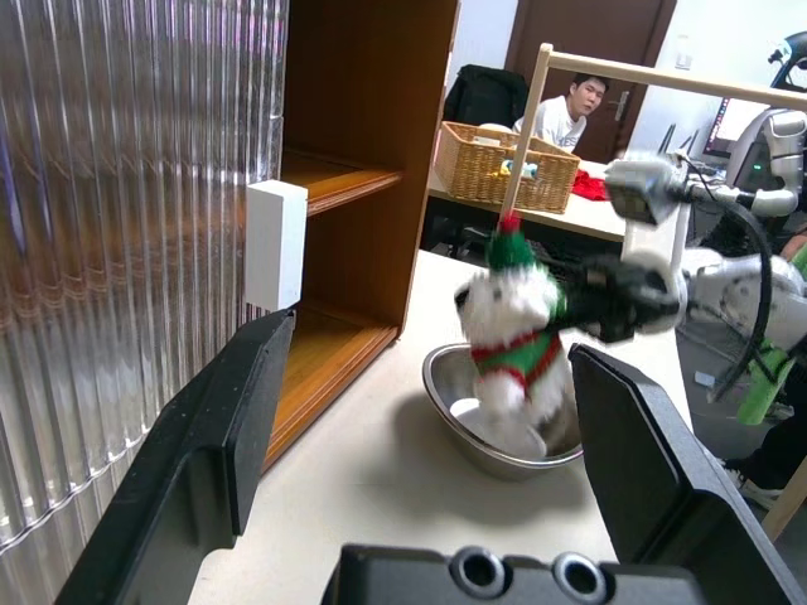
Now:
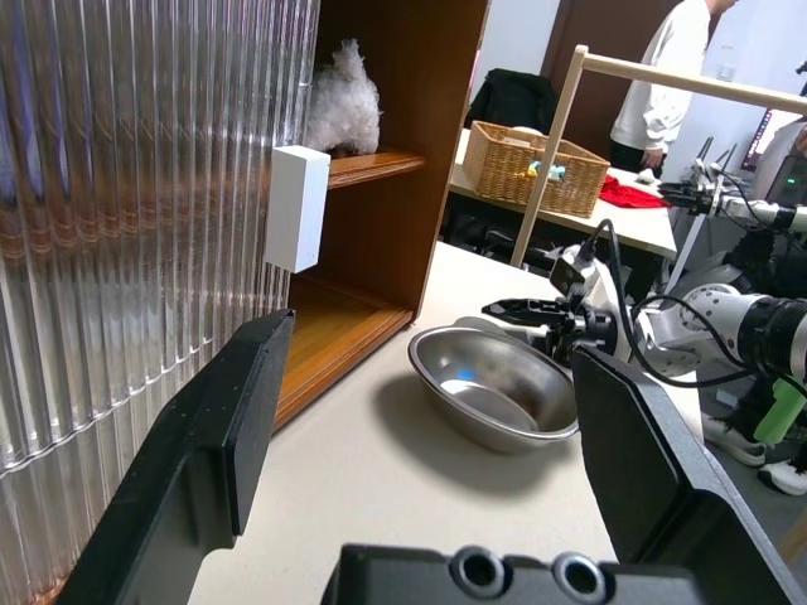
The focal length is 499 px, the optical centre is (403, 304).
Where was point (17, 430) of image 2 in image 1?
out of view
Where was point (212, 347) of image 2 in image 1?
hidden
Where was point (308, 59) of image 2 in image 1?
[277, 91]
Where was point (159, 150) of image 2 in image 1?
[125, 204]
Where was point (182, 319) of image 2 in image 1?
[161, 371]
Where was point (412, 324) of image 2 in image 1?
[398, 340]
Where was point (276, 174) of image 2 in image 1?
[252, 213]
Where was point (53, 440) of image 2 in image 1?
[28, 523]
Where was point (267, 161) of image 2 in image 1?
[242, 200]
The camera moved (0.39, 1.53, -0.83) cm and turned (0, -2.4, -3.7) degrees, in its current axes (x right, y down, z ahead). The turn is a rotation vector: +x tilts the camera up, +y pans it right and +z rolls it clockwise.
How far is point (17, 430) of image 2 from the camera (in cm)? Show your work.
Match in image 1: out of view, so can't triangulate
Estimated depth ≈ 15.4 cm
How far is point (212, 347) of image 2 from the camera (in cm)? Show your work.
Match in image 1: hidden, so can't triangulate
Estimated depth ≈ 22.9 cm
